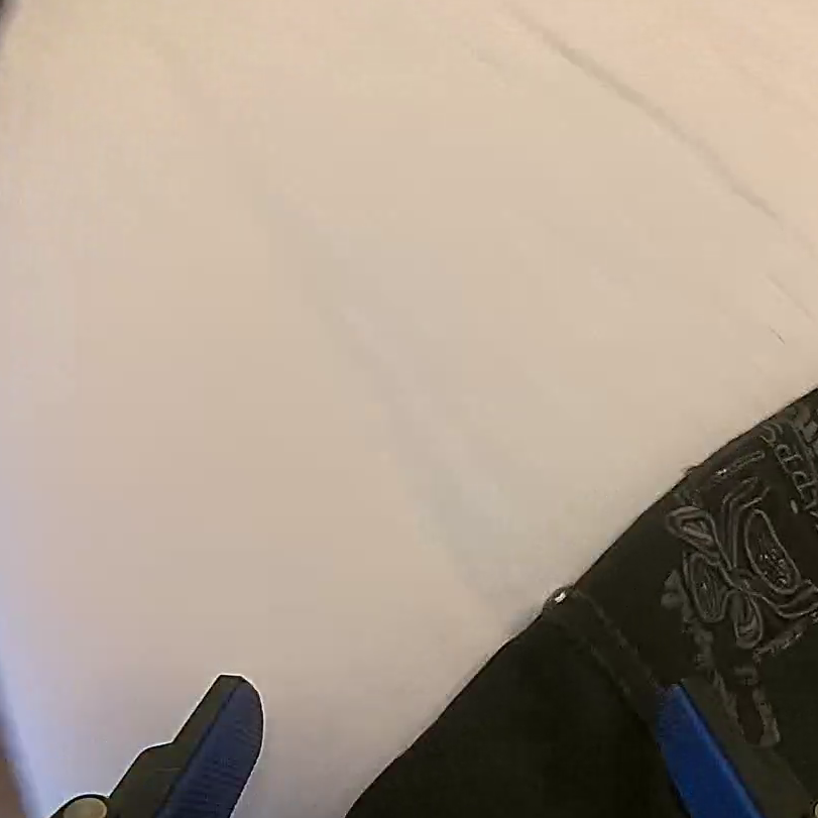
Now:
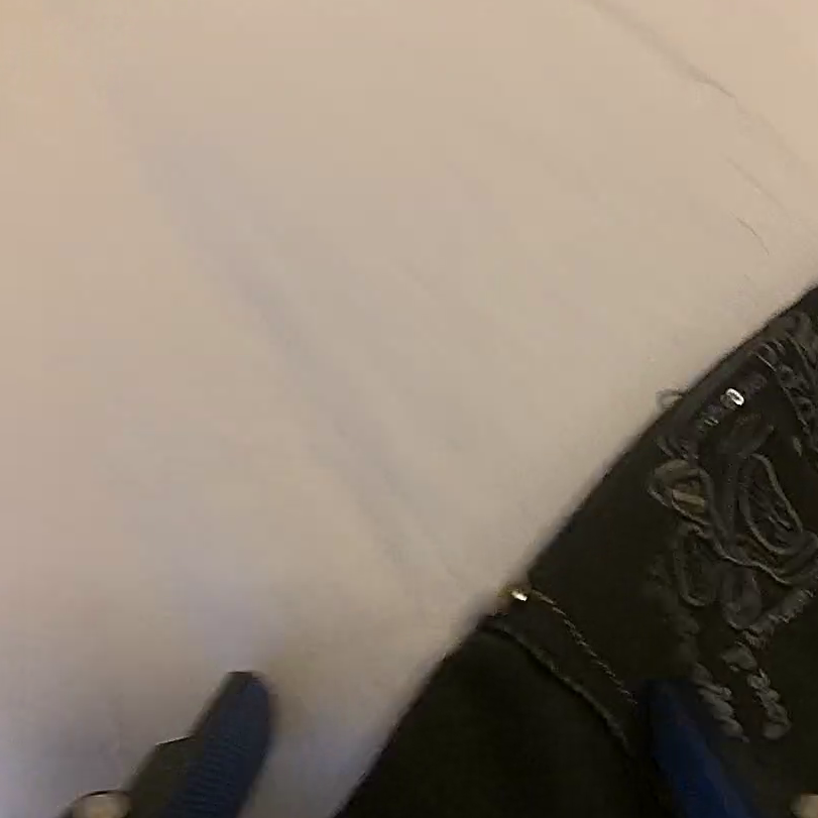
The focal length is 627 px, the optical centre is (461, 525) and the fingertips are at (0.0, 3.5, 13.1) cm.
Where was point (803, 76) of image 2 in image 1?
out of view
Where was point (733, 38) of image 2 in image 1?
[781, 158]
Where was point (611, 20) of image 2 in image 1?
[668, 143]
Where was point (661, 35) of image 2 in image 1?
[712, 156]
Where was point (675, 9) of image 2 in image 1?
[729, 131]
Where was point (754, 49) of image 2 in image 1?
[800, 168]
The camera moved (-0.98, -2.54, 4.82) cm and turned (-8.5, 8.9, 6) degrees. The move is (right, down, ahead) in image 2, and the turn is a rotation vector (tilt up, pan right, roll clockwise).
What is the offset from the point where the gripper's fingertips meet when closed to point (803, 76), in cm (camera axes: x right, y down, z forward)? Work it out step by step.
In image 1: out of view, so can't triangulate
Depth ≈ 17.9 cm
Right of the camera ≈ 14.1 cm
Down from the camera ≈ -18.6 cm
From the fingertips = (right, down, depth) − fingertips = (14.1, -18.6, 17.9) − (0.0, 3.5, 13.1) = (14.1, -22.1, 4.8) cm
Between the fingers? no
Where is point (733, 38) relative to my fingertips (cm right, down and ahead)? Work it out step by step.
In image 1: (781, 158)
Lens distortion: too large to triangulate
Depth ≈ 17.7 cm
Right of the camera ≈ 11.0 cm
Down from the camera ≈ -19.7 cm
From the fingertips = (right, down, depth) − fingertips = (11.0, -19.7, 17.7) − (0.0, 3.5, 13.1) = (11.0, -23.2, 4.6) cm
Between the fingers? no
